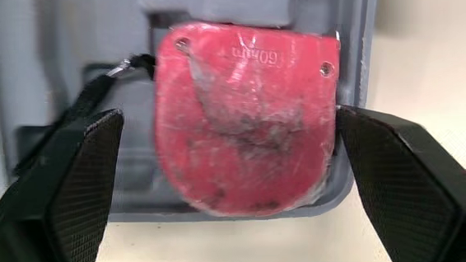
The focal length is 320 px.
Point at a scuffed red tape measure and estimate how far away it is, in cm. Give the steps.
Position in the image: (245, 110)
Edges: (239, 215), (249, 28)
Apparent span = √((249 - 239)² + (215 - 28)²) = 187 px
Real span ≈ 5.3 cm
Distance = focal length × real span / apparent span = 320 × 5.3 / 187 = 9.1 cm
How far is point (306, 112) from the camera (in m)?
0.09
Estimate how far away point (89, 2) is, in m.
0.10
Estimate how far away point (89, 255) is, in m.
0.07
